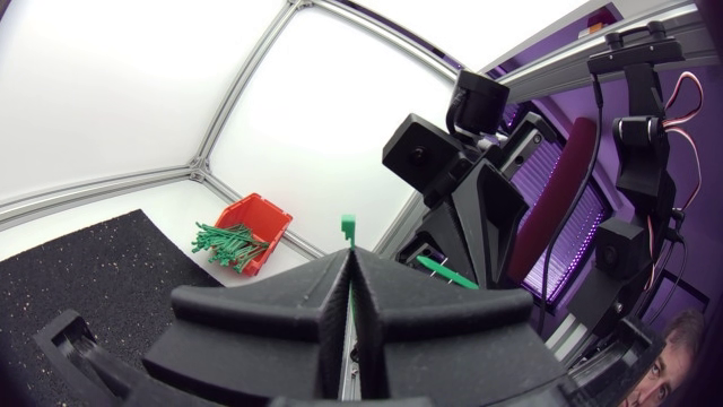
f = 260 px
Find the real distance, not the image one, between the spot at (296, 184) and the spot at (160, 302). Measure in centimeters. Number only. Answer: 57.3
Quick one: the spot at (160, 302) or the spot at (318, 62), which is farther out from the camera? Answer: spot at (318, 62)
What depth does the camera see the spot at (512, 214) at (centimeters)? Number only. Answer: 14.6
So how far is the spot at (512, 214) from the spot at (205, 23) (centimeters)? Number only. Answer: 72.4
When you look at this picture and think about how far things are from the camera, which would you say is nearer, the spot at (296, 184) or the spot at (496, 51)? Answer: spot at (496, 51)
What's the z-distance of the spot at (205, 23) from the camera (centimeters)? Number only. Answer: 47.8
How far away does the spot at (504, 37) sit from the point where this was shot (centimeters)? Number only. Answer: 43.6
